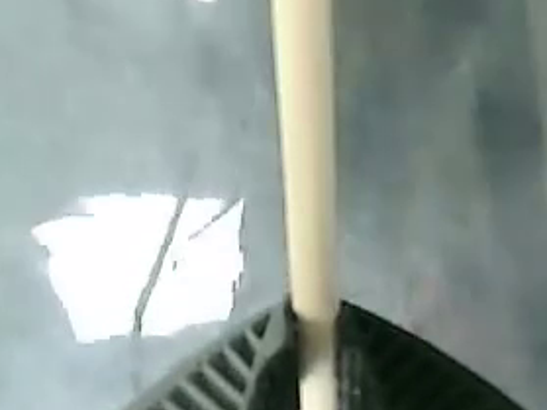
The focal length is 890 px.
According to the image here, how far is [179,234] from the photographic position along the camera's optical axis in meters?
0.151

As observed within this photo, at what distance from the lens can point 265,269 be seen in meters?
0.155

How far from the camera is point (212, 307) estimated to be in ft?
0.559

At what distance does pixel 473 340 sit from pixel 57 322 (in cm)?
8.5

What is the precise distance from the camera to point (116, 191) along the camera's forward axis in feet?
0.470

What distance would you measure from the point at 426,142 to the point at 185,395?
1.71 inches

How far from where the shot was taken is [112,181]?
14.1 centimetres

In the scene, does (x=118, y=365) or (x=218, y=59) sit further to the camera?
(x=118, y=365)

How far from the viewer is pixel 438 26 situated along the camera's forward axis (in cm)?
9.7

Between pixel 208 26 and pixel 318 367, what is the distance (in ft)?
0.172

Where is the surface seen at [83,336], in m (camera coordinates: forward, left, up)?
(0.191, 0.039, -0.027)

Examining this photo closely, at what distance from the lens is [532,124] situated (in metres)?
0.107

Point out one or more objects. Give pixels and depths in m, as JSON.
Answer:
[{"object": "wooden chopstick", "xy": [293, 28], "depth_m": 0.087}]

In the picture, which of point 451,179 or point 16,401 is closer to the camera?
point 451,179

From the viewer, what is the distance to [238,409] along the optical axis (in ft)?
0.343

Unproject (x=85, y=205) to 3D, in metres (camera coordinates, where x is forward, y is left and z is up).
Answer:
(0.149, 0.030, 0.000)

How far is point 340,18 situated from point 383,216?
0.040 meters

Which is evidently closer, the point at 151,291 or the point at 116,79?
the point at 116,79
